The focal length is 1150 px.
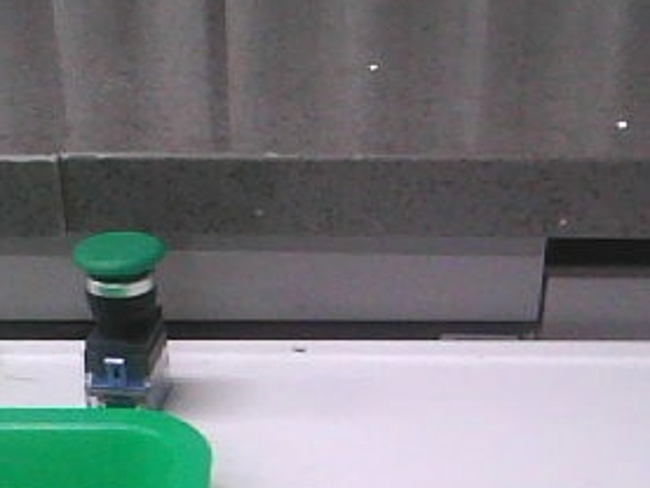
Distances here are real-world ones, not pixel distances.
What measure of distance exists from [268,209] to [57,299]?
11.9cm

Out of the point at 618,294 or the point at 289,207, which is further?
the point at 618,294

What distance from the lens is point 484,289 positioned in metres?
0.576

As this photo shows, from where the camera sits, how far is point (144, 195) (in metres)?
0.532

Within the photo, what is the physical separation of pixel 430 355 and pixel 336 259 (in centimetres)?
6.5

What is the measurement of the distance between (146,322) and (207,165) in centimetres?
8.4

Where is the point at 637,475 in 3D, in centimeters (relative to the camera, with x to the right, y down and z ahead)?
(12.5, 9.3, 46.6)

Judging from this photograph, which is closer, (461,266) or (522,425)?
(522,425)

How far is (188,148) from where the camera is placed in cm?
53.5

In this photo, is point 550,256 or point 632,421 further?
point 550,256

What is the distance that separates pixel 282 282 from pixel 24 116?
15.5 centimetres

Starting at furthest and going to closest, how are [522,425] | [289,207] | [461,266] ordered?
[461,266] > [289,207] > [522,425]

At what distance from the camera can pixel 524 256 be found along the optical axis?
56.8 centimetres

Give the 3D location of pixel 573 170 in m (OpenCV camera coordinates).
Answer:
(0.112, -0.033, 0.531)

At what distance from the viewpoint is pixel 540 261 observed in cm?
56.9

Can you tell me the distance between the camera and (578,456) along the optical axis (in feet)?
1.569

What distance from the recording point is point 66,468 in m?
0.430

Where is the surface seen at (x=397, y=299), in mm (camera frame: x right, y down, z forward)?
(36, 28, 576)

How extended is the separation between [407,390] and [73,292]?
171mm

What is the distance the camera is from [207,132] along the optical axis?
559 mm

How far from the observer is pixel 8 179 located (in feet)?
1.719

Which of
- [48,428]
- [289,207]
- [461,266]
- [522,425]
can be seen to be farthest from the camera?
[461,266]

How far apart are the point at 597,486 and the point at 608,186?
14.5 centimetres
